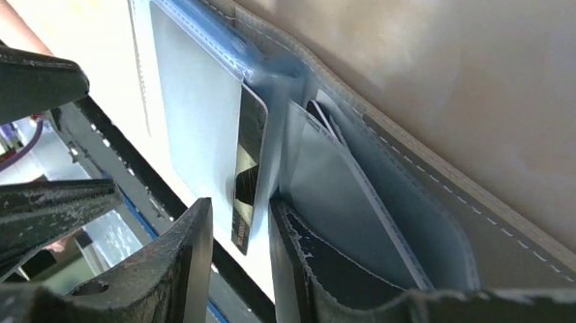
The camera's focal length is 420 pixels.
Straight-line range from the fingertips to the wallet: 0.047 metres.
